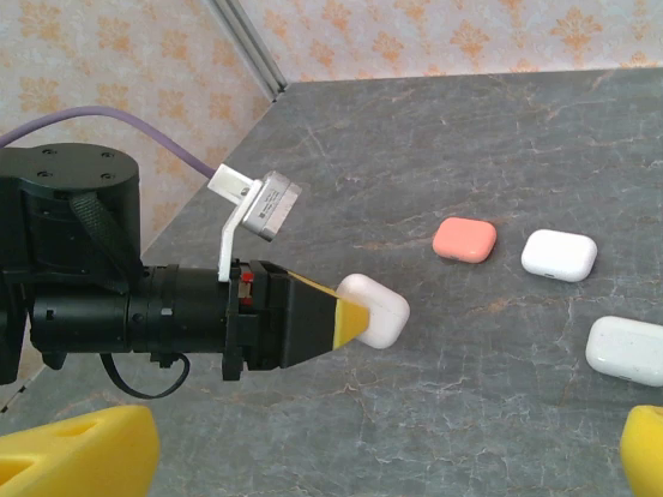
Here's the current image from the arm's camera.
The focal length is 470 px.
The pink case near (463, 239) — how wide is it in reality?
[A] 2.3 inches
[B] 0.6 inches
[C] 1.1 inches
[A] 2.3 inches
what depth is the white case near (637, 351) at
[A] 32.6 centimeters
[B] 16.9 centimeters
[A] 32.6 centimeters
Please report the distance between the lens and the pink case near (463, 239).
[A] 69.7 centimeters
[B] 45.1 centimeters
[B] 45.1 centimeters
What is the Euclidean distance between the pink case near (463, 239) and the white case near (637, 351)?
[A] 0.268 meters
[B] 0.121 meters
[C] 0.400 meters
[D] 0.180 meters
[D] 0.180 meters
